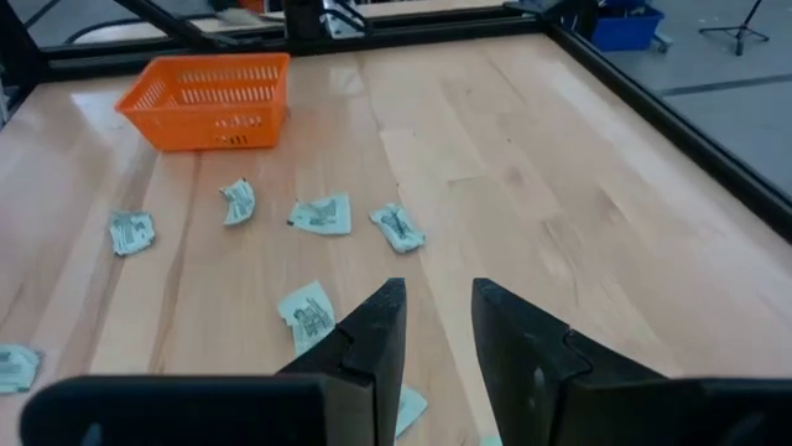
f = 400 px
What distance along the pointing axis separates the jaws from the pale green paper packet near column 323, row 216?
23.1 centimetres
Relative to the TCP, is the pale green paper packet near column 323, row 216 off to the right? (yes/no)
no
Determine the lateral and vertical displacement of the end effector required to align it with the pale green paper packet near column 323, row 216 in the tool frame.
7.6 centimetres left, 5.6 centimetres down
